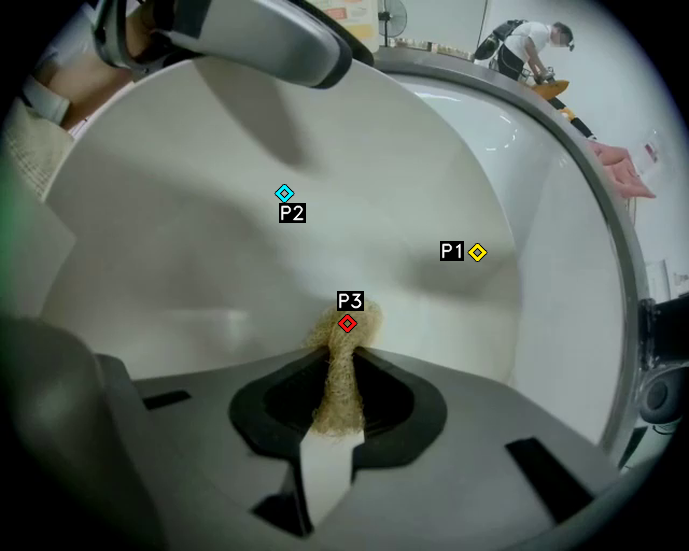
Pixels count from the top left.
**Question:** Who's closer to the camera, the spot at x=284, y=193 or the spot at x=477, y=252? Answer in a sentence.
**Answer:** Depth-wise, of the spot at x=284, y=193 and the spot at x=477, y=252, the nearer is the spot at x=284, y=193.

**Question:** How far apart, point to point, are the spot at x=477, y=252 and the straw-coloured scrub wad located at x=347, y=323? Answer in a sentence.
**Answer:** The actual distance between the spot at x=477, y=252 and the straw-coloured scrub wad located at x=347, y=323 is close to 15.0 centimetres.

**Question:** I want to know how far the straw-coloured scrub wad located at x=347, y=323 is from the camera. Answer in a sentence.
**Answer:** Looking through the camera, the straw-coloured scrub wad located at x=347, y=323 is about 11.2 centimetres away.

